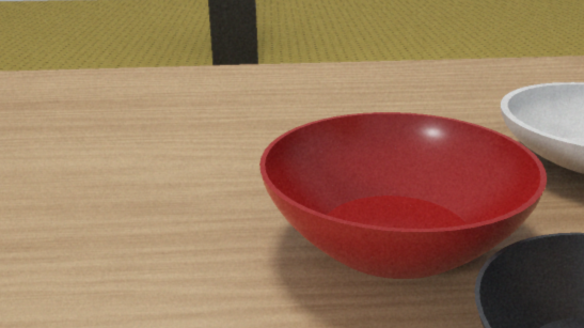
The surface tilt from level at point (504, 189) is 55 degrees.
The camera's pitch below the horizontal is 25 degrees.
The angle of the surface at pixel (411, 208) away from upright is 90 degrees.
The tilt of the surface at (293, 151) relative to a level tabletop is 66 degrees.
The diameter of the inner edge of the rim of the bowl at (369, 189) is 5 inches.
